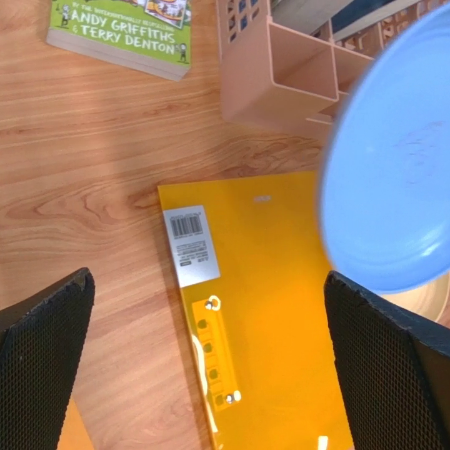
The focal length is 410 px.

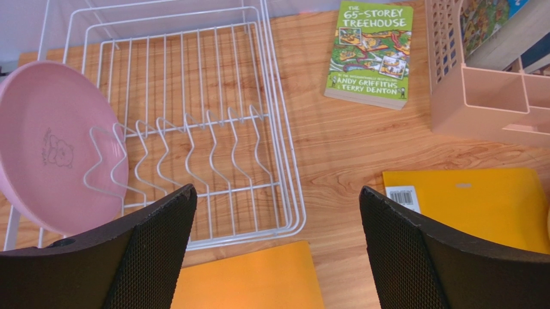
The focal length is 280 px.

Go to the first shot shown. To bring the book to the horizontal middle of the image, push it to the right.
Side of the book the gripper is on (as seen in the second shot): left
